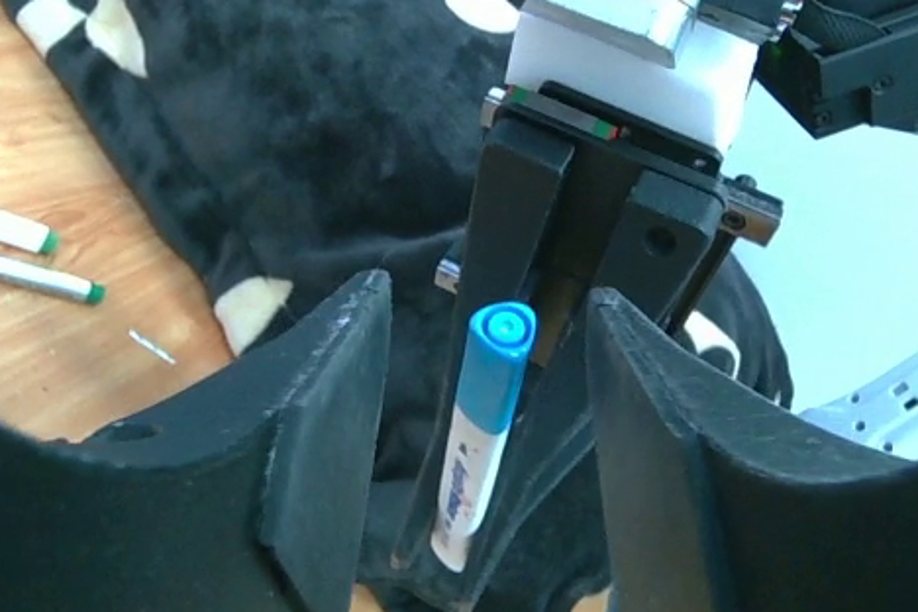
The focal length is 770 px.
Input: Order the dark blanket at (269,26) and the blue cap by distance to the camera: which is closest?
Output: The blue cap
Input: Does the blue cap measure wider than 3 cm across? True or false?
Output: False
